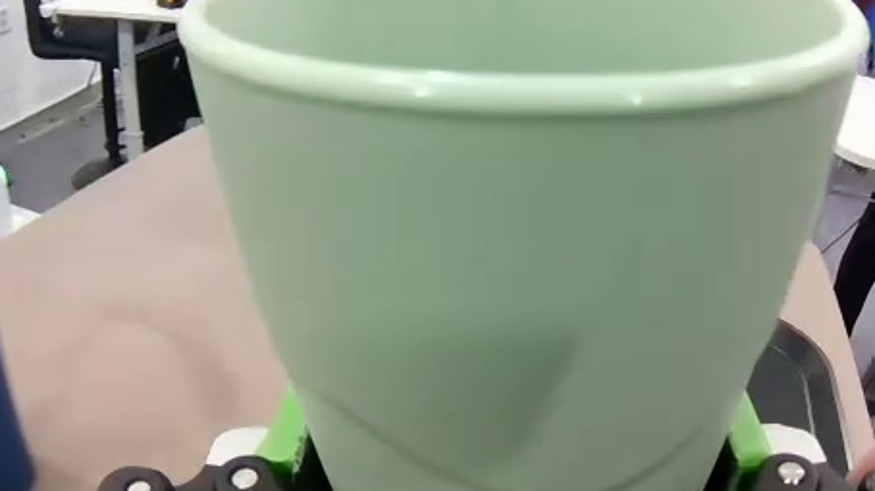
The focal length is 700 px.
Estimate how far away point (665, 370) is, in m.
0.070
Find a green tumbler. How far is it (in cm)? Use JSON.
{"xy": [525, 158], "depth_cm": 5.2}
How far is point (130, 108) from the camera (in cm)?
178.1
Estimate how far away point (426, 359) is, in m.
0.066
